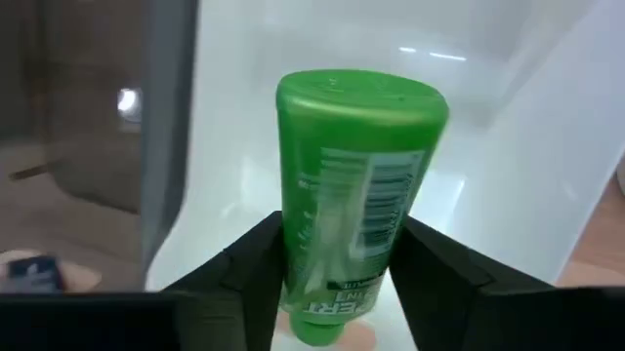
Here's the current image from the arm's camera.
[request] Which has the lower depth value, pixel [515, 242] or the small green bottle at [356, 185]?
[reply] That would be the small green bottle at [356, 185].
[request] Depth comparison between pixel [328, 260] and pixel [604, 283]: which is farther?
[reply] That would be pixel [604, 283].
[request] Tell which is farther away: pixel [531, 132] or pixel [124, 53].
[reply] The more distant is pixel [124, 53].
[request] Next, the distance between pixel [604, 283] and the small green bottle at [356, 185]. Answer in centimetres. A rough figure will do.
[reply] Best guess: 19cm.
[request] What's the range from the camera to pixel [144, 166], in centimetres? A rough figure will do.
[reply] Its depth is about 20cm.
[request] how far away is pixel [552, 17] from the camera in this shot
Answer in centimetres. A rough figure will do.
[reply] Pixel [552, 17] sits about 14cm away.
[request] How far off is pixel [552, 17] from pixel [144, 166], in centimetres? A rough figure will do.
[reply] 23cm or so.
[request] Now find how far pixel [328, 260] is from pixel [531, 132]. Answer in centimetres. A rough figure will do.
[reply] Estimated: 13cm.
